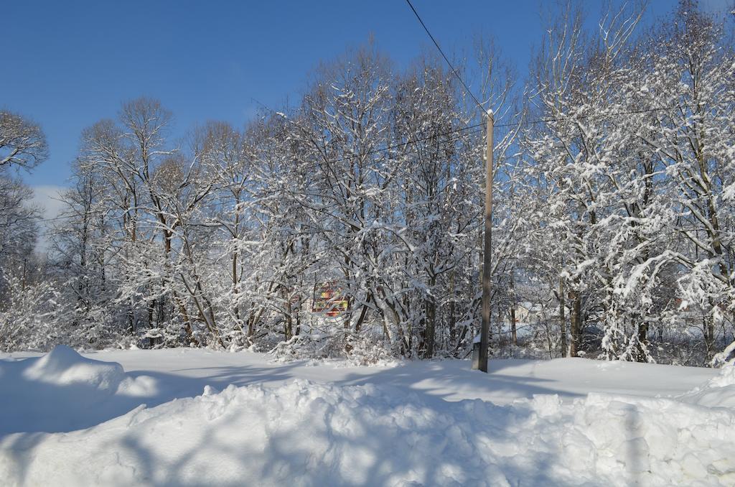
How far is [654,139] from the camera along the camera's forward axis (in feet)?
39.6

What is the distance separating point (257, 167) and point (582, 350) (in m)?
12.4

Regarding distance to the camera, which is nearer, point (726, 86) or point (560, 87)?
point (726, 86)

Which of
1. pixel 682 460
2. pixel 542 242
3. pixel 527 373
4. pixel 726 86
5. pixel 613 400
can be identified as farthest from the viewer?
pixel 542 242

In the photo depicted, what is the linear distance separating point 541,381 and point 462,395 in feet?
7.43

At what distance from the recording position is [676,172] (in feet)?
35.3

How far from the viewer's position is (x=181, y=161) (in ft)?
62.3

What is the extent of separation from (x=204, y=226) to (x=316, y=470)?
1513 cm

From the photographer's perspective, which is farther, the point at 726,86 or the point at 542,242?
the point at 542,242

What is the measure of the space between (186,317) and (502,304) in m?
11.8

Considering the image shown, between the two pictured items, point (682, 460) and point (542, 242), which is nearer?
point (682, 460)

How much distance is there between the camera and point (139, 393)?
19.0 ft

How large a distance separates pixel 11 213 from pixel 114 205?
3616 millimetres

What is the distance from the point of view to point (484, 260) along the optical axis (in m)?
9.93

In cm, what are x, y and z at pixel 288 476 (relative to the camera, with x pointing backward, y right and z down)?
(-313, -54, 159)

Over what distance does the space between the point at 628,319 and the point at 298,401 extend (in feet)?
40.0

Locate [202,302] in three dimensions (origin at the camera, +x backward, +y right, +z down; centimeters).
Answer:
(-1717, -620, 222)

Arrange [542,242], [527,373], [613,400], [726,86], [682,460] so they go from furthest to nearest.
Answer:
1. [542,242]
2. [726,86]
3. [527,373]
4. [613,400]
5. [682,460]

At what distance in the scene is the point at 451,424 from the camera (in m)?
3.92

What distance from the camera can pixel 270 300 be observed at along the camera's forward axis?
14.6 metres

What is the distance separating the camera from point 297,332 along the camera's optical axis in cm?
1482

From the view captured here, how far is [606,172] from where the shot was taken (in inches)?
492

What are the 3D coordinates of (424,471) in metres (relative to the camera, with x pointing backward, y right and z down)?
(-3.24, 0.40, 1.61)
